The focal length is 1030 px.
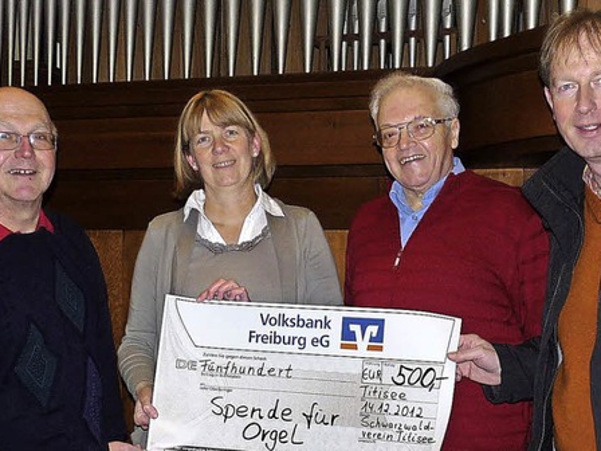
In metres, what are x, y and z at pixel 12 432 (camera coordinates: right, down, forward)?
(-0.84, 0.60, 3.01)

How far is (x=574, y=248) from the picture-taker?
9.06 feet

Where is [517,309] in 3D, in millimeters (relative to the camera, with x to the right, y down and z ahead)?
(668, 259, 3173)

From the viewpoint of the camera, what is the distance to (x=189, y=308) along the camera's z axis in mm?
3284

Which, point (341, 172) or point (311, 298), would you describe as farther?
point (341, 172)

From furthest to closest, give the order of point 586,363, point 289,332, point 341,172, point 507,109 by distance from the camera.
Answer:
point 341,172, point 507,109, point 289,332, point 586,363

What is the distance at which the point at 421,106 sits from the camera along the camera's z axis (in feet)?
10.8

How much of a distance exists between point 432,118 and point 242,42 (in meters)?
2.57

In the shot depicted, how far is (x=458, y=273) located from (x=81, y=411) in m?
1.25

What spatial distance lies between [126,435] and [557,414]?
5.10ft

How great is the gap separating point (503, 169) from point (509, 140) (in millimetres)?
891

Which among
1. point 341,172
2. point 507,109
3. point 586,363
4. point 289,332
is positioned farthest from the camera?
point 341,172

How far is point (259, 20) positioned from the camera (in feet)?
16.8

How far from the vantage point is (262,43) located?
535 centimetres

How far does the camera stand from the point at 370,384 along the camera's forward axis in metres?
3.08

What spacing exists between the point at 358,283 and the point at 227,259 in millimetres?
450

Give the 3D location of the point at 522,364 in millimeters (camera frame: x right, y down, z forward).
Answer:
(654, 409, 3029)

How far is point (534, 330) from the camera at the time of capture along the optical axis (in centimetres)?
314

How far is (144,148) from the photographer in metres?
5.09

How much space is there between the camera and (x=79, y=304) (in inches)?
133

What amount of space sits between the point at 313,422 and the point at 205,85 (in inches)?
90.8

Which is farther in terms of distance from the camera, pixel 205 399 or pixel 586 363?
pixel 205 399
